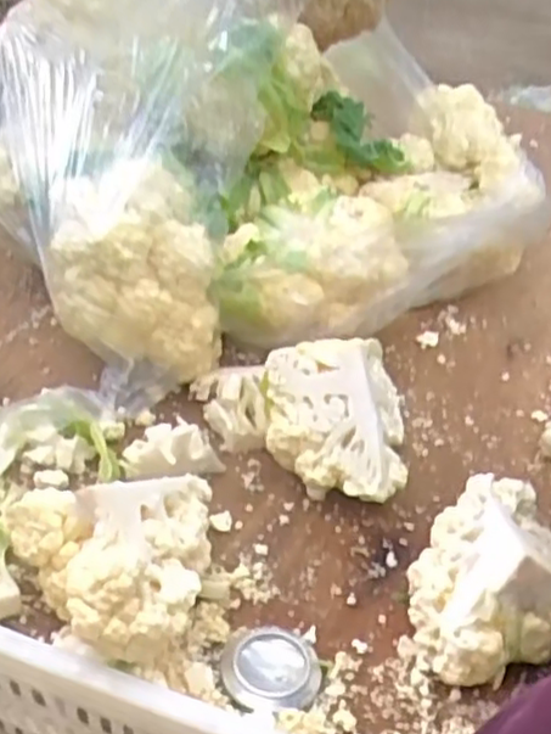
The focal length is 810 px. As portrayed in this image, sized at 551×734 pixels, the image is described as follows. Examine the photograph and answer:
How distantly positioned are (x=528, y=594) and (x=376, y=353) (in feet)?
0.821

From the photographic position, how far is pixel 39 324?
31.62 inches

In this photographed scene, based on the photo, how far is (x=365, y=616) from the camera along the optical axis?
55.3 cm

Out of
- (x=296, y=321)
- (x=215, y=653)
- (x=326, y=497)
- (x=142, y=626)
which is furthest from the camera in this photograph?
(x=296, y=321)

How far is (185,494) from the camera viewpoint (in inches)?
21.60

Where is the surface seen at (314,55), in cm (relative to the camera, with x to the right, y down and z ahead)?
(3.7, -28.9, 78.5)

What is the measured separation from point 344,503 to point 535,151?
79.0 centimetres

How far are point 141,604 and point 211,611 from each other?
0.093 metres

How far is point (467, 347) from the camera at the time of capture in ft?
2.678

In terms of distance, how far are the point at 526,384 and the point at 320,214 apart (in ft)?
0.826

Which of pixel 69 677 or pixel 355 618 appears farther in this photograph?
pixel 355 618

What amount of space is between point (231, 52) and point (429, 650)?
1.599 feet

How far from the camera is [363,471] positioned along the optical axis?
597mm

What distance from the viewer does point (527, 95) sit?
6.644ft

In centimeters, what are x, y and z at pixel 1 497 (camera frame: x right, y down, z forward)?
(-21.0, 10.0, 62.3)

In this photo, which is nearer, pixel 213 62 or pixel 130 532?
pixel 130 532

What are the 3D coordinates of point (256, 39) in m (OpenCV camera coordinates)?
(-0.016, -0.270, 0.700)

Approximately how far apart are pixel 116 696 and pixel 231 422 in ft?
0.833

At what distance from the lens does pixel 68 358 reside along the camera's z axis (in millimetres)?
791

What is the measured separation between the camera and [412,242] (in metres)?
0.734

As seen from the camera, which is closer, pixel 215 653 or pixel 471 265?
pixel 215 653

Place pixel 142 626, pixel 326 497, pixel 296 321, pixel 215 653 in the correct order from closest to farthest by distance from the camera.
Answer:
pixel 142 626 → pixel 215 653 → pixel 326 497 → pixel 296 321

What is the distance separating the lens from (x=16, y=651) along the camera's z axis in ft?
1.584
